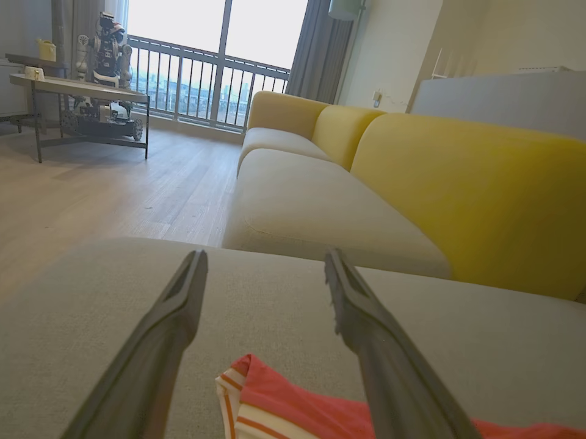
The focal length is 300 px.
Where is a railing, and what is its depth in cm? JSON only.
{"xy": [178, 81], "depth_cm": 363.4}
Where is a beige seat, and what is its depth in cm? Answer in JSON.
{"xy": [305, 209], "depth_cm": 79.2}
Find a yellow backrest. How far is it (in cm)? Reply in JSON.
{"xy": [517, 196], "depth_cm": 65.8}
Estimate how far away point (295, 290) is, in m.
0.406
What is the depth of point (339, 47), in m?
3.304
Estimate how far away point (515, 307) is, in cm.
48.1
